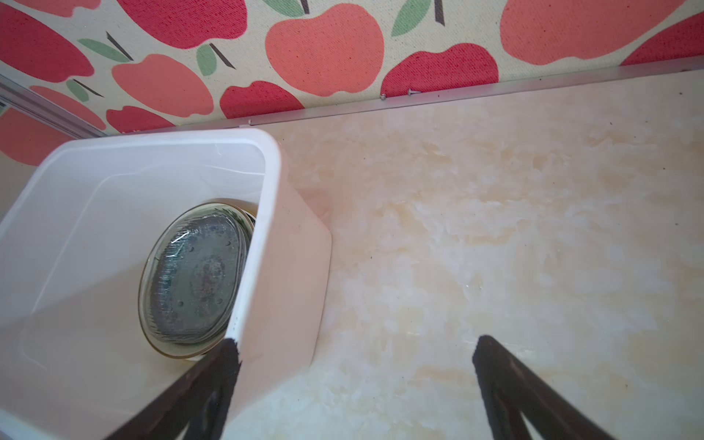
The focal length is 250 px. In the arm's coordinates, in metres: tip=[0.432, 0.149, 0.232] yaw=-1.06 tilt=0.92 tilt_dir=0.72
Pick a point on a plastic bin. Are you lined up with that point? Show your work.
Plastic bin: at (106, 193)
Spot straight below the gripper: (403, 341)
Offset right in the picture ≈ -0.368 m
Offset up in the picture ≈ 0.162 m
Picture right, in the arm's axes = (cos(yaw), sin(yaw)) = (cos(-1.06), sin(-1.06)) = (0.489, -0.872)
Picture up, in the arm's axes = (-sin(yaw), cos(yaw)) = (0.872, 0.489)
Move = offset right * picture right + offset up * picture up = -0.368 * (0.489, -0.872) + 0.162 * (0.872, 0.489) = (-0.039, 0.400) m
Goal = tip + move = (0.432, 0.149) + (-0.039, 0.400) = (0.393, 0.549) m
Distance to move = sqrt((-0.039)^2 + 0.400^2) = 0.402 m
Lined up (within 0.02 m)? 0.402 >= 0.02, so no
